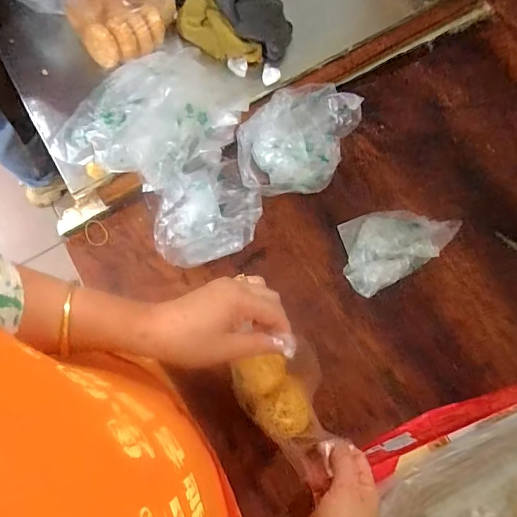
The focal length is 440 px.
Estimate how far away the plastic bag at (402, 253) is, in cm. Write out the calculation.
Edges: (349, 282), (460, 220)
Physical size ≈ 19.4 cm
Size in pixels = √((460 − 349)² + (282 − 220)²) = 127 px
Distance from the camera = focal length × physical size / size in pixels = 440 × 19.4 / 127 = 67.2 cm
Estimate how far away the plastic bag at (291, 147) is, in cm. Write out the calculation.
Edges: (239, 126), (358, 125)
Physical size ≈ 18.5 cm
Size in pixels = √((358 − 239)² + (126 − 125)²) = 119 px
Distance from the camera = focal length × physical size / size in pixels = 440 × 18.5 / 119 = 68.4 cm
